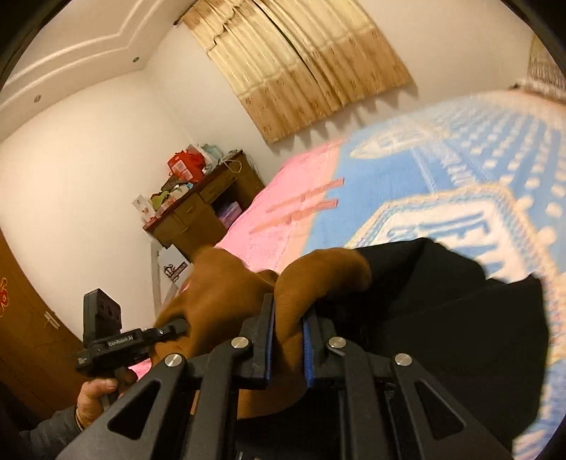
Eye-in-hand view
Q: camera to the wooden desk at x=201, y=209 distance pls
A: Estimated at 1.5 m.
Q: camera to the spot at x=406, y=97 distance pls
A: Estimated at 1.2 m.
Q: camera to the spot at x=332, y=69 distance pls
A: Estimated at 1.2 m.
